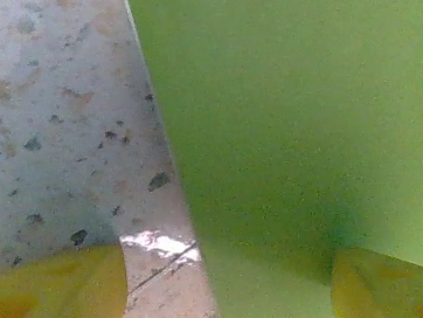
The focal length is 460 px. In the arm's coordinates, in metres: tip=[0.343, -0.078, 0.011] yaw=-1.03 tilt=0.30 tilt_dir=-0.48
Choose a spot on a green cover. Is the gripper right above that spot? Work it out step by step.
Green cover: pixel (348, 33)
Spot straight below the gripper: (223, 264)
Gap right in the picture ≈ 0.024 m
Gap up in the picture ≈ 0.047 m
Picture right, in the arm's axes = (cos(yaw), sin(yaw)) = (cos(-1.03), sin(-1.03)) = (0.515, -0.857)
Picture up, in the arm's axes = (-sin(yaw), cos(yaw)) = (0.857, 0.515)
Move = gap right × picture right + gap up × picture up = 0.024 × (0.515, -0.857) + 0.047 × (0.857, 0.515) = (0.053, 0.004) m
New position = tip + move = (0.343, -0.078) + (0.053, 0.004) = (0.396, -0.074) m
Length of the move = √(0.053² + 0.004²) = 0.053 m
Lined up (within 0.02 m)? 0.053 ≥ 0.02, so no
